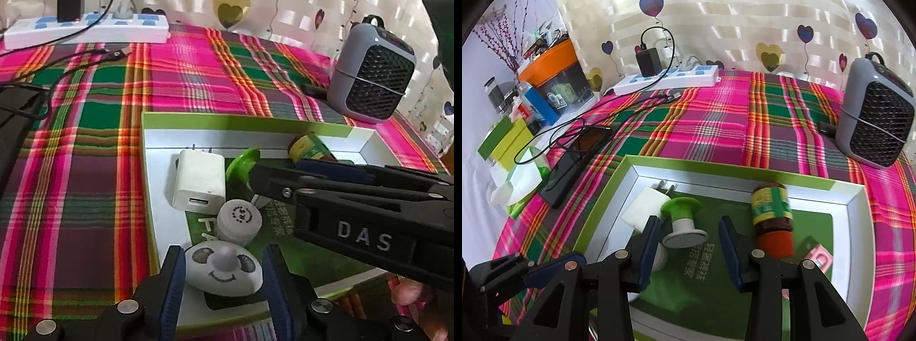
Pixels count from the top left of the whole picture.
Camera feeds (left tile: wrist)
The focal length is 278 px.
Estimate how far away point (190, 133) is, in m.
0.211
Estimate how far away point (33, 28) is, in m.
0.284
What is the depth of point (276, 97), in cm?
31.7
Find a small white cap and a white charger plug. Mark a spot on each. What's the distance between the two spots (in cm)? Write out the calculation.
Small white cap: at (238, 220), depth ≈ 16.4 cm
White charger plug: at (198, 180), depth ≈ 17.5 cm
Offset in the image plane ≈ 3.4 cm
Depth offset = 17.5 − 16.4 = 1.1 cm
Total distance = √(offset in the image plane² + depth offset²) = √(3.4² + 1.1²) = 3.6 cm
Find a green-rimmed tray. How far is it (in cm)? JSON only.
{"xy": [245, 120], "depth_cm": 21.5}
